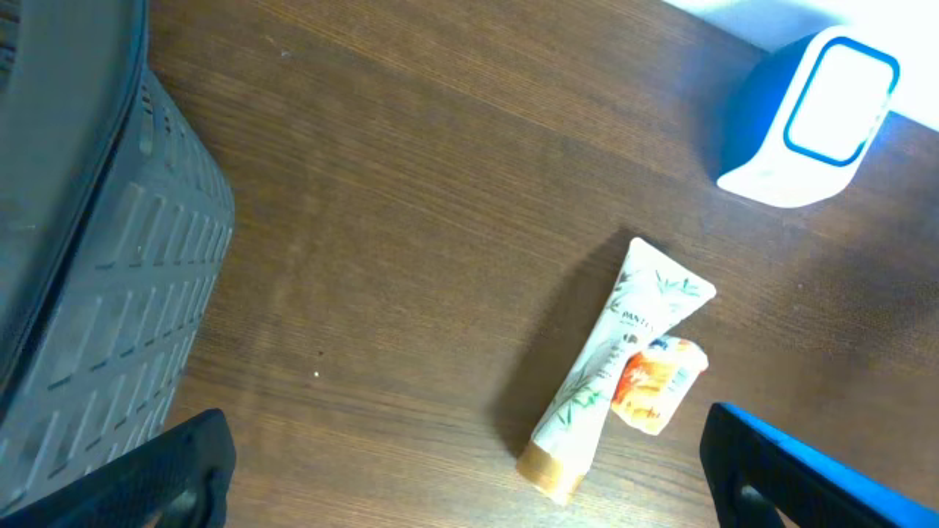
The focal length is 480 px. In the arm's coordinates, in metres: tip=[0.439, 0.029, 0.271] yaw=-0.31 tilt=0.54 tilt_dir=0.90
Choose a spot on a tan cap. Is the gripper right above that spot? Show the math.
Tan cap: pixel (555, 481)
Going straight down, the gripper lands at: (394, 324)
Offset right in the image ~ 0.119 m
Offset up in the image ~ -0.114 m
Image right, in the arm's axes = (cos(yaw), sin(yaw)) = (cos(-0.31), sin(-0.31)) = (0.952, -0.305)
Image up, in the arm's axes = (-sin(yaw), cos(yaw)) = (0.305, 0.952)
Move = offset right * image right + offset up * image up = 0.119 * (0.952, -0.305) + (-0.114) * (0.305, 0.952) = (0.079, -0.145) m
Goal = tip + move = (0.439, 0.029) + (0.079, -0.145) = (0.518, -0.116) m
Distance to move = sqrt(0.079**2 + (-0.145)**2) = 0.165 m
Lined up (within 0.02 m)? 0.165 >= 0.02, so no
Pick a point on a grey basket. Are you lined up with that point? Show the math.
Grey basket: pixel (106, 339)
Going straight down, the gripper lands at: (394, 324)
Offset right in the image ~ -0.108 m
Offset up in the image ~ 0.009 m (measured in the arm's xy plane; from this camera angle, the point appears below the landing spot)
Image right, in the arm's axes = (cos(yaw), sin(yaw)) = (cos(-0.31), sin(-0.31)) = (0.952, -0.305)
Image up, in the arm's axes = (-sin(yaw), cos(yaw)) = (0.305, 0.952)
Move = offset right * image right + offset up * image up = -0.108 * (0.952, -0.305) + 0.009 * (0.305, 0.952) = (-0.100, 0.042) m
Goal = tip + move = (0.439, 0.029) + (-0.100, 0.042) = (0.339, 0.071) m
Distance to move = sqrt((-0.100)**2 + 0.042**2) = 0.108 m
Lined up (within 0.02 m)? 0.108 >= 0.02, so no
